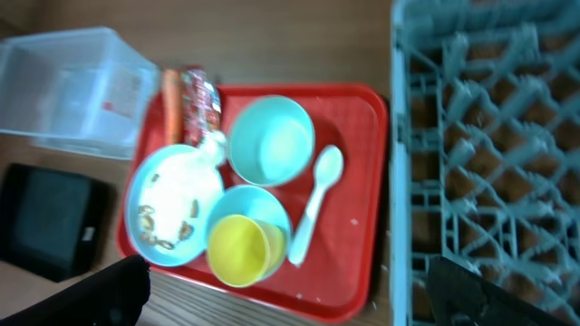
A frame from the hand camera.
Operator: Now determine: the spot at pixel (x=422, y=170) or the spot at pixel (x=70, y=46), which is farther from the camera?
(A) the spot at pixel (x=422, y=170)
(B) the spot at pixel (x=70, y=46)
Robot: (B)
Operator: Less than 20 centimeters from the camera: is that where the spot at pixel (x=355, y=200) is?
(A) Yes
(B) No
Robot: (B)
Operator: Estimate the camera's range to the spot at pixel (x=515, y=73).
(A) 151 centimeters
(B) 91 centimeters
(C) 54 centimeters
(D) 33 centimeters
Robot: (D)
